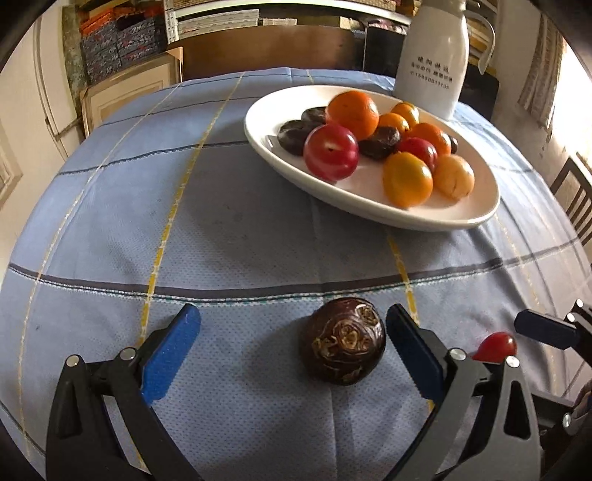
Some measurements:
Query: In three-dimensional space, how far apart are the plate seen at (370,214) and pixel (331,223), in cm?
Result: about 3.9 cm
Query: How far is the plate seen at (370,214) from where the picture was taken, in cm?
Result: about 11.9 cm
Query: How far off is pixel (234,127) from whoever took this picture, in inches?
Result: about 9.5 in
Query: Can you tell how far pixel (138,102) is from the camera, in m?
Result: about 0.365 m
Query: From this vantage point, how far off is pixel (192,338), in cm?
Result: about 9.8 cm
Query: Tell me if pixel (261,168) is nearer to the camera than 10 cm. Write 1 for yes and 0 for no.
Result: 0
